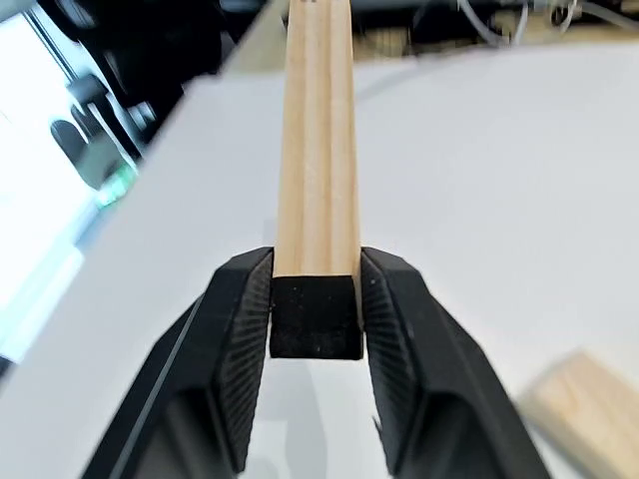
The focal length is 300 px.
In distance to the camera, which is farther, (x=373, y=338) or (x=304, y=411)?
(x=304, y=411)

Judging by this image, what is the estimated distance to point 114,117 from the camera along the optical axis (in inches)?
32.32

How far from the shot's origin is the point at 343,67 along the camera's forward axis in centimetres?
13.0

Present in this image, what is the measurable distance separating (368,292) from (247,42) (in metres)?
0.584

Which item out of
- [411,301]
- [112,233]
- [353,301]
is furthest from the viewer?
[112,233]

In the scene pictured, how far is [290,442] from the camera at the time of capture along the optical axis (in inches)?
5.99

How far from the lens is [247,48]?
19.91 inches

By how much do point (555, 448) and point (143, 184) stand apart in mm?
368

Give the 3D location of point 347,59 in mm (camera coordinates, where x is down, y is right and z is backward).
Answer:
(-82, 13, -132)

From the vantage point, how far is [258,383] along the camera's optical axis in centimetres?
7.6

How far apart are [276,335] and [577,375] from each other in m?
0.147

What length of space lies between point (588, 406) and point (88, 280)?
0.323 metres

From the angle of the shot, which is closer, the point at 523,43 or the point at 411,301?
the point at 411,301

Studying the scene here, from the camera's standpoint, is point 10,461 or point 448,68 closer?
point 10,461

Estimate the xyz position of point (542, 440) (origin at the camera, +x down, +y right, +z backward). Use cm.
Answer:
(8.9, 10.4, -13.9)

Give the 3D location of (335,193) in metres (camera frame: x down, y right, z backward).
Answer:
(-0.019, 0.007, -0.107)

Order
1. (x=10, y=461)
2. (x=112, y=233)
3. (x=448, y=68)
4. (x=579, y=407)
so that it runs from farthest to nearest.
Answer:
(x=448, y=68)
(x=112, y=233)
(x=10, y=461)
(x=579, y=407)

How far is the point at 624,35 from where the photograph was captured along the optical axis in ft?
1.183

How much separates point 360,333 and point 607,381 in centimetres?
13.4

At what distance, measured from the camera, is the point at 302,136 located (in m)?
0.119

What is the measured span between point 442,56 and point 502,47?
7.0cm

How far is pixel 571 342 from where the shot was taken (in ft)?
0.524

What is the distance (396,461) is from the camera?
6.2 centimetres
